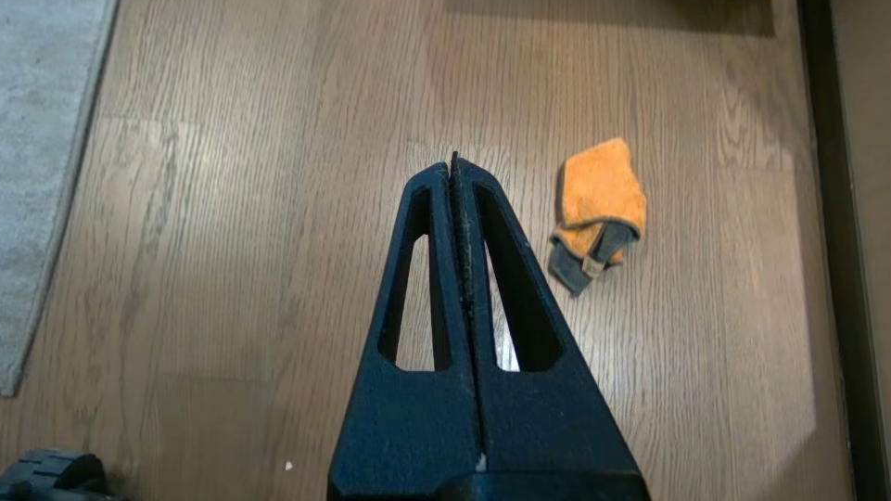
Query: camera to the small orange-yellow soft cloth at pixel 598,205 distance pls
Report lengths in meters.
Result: 0.660 m
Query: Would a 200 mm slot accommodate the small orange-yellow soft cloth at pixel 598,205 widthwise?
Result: Yes
